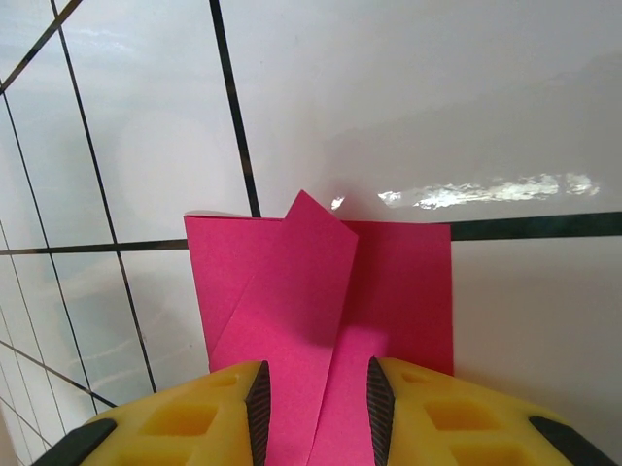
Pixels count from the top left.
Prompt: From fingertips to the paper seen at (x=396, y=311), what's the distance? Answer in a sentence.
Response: Right now, the paper seen at (x=396, y=311) is 1.0 inches from the gripper tips.

